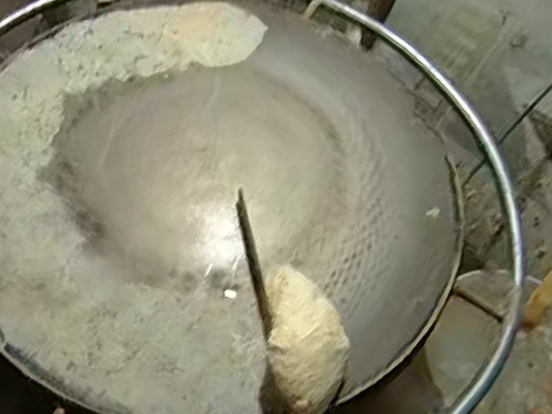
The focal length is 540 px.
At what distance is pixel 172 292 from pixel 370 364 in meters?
0.225

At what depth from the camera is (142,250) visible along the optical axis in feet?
1.969

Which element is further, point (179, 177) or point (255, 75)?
point (255, 75)

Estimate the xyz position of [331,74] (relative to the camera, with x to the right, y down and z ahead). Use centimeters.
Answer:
(7.2, -18.3, 80.8)

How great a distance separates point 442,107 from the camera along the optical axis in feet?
3.570

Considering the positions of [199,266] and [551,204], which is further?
[551,204]

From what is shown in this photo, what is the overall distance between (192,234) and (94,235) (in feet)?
0.370

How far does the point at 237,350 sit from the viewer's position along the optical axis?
559 millimetres

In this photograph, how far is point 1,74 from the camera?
71.5 centimetres

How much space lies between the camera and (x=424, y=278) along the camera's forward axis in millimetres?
657

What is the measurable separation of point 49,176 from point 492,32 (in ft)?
2.432

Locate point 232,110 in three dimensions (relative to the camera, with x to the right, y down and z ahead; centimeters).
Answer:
(-6.3, -12.7, 74.1)

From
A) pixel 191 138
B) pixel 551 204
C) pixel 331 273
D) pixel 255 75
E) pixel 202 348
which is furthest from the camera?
pixel 551 204

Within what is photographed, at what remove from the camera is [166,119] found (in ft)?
2.352

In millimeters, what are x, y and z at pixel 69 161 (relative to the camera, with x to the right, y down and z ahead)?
(-258, -57, 650)

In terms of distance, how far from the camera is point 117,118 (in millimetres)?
705

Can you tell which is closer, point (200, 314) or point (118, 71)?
point (200, 314)

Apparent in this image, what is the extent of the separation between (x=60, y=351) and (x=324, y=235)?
329 millimetres

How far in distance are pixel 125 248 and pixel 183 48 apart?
340 millimetres

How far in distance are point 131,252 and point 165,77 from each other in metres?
0.285

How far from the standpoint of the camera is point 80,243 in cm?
59.2

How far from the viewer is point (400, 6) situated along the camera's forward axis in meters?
1.055

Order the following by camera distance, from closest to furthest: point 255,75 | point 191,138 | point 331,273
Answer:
point 331,273, point 191,138, point 255,75
